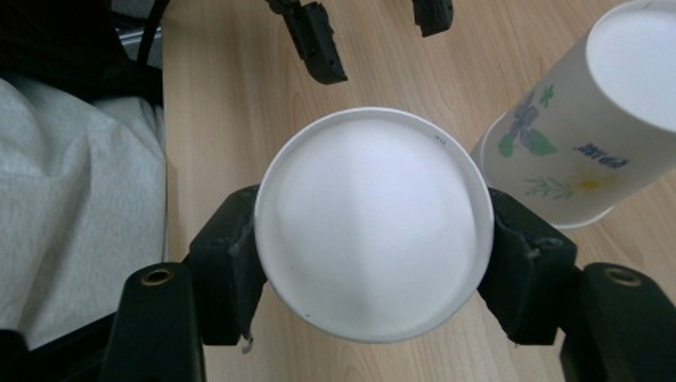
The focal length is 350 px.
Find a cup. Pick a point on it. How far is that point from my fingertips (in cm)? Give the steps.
Where the fingertips would meet: at (364, 210), depth ≈ 11.2 cm
Cup: at (573, 150), depth ≈ 12.9 cm
Forward = object depth - fingertip depth = 12.9 - 11.2 = 1.7 cm
Right of the fingertips ≈ 8.0 cm
Down from the fingertips ≈ -2.2 cm
Straight-line distance = sqrt(forward^2 + right^2 + down^2) = sqrt(1.7^2 + 8.0^2 + (-2.2)^2) = 8.5 cm
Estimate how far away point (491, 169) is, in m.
0.176
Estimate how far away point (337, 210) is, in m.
0.080
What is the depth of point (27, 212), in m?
0.235
